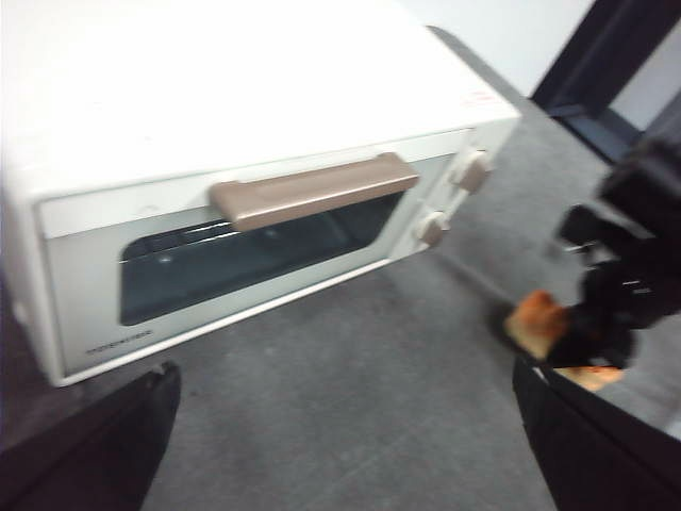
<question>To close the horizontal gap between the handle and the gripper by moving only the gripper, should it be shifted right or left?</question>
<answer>Left</answer>
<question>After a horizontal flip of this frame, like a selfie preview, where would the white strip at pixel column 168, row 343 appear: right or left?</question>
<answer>Right</answer>
